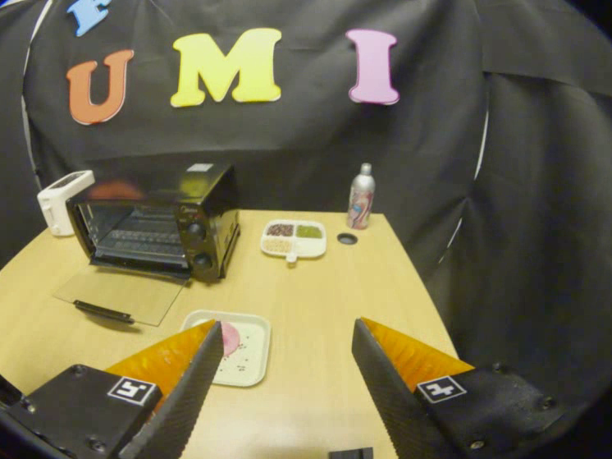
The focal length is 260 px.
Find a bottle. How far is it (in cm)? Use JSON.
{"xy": [360, 199], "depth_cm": 64.5}
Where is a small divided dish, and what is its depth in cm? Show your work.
Location: (294, 238)
Endpoints: (261, 238), (326, 243)
Span in the image = √((326 - 261)² + (243 - 238)²) = 65 px
True span ≈ 15.9 cm
Distance from the camera = focal length · true span / span in the image = 260 · 15.9 / 65 = 63.6 cm
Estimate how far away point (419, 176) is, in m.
0.759
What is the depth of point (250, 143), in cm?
74.3
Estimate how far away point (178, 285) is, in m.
0.504
